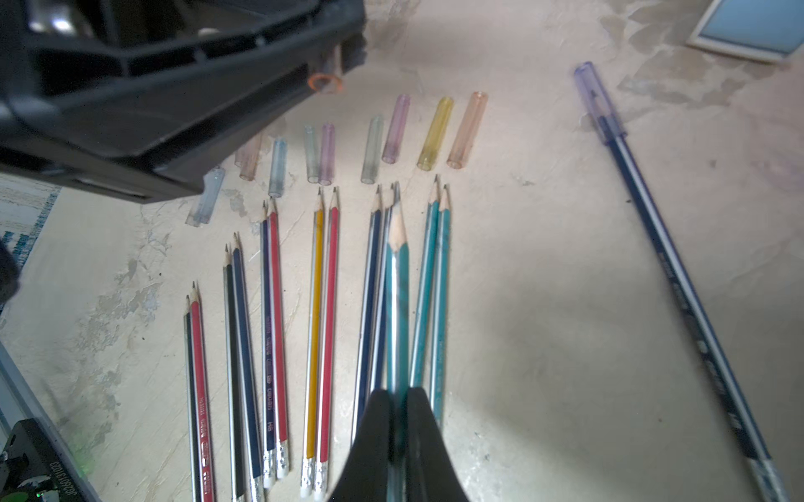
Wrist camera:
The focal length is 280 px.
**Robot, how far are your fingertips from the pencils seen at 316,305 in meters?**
Roughly 0.115 m.

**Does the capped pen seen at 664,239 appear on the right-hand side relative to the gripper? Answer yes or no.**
Yes.

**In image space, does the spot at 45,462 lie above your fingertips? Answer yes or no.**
No.

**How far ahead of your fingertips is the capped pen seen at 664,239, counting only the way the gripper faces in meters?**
Roughly 0.061 m.

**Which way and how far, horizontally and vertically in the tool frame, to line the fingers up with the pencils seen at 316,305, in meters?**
Left by 0.057 m, down by 0.031 m.

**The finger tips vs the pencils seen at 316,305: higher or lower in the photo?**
Lower.

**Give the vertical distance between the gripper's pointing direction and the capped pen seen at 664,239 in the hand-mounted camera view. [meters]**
Up by 0.031 m.

